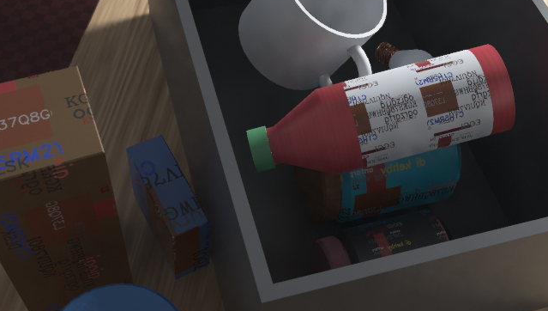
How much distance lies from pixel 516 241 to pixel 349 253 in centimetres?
13.2

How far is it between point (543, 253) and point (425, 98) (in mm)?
120

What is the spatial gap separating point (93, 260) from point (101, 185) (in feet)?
0.30

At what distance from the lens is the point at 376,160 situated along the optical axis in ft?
1.50

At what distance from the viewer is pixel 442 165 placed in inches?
20.32

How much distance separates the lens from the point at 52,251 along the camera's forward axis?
43.5cm

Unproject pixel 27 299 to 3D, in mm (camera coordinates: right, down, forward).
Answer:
(-169, 98, 475)

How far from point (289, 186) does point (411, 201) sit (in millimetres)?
107

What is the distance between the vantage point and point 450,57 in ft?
1.49

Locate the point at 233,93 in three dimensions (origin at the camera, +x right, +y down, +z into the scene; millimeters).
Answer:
(-37, -58, 631)

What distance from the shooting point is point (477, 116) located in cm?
44.3

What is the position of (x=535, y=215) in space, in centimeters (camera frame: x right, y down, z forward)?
(20.8, 4.7, 53.8)

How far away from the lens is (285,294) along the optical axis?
350mm

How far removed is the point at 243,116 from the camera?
61.7 cm

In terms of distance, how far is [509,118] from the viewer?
1.470 feet

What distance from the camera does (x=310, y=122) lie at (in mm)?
449
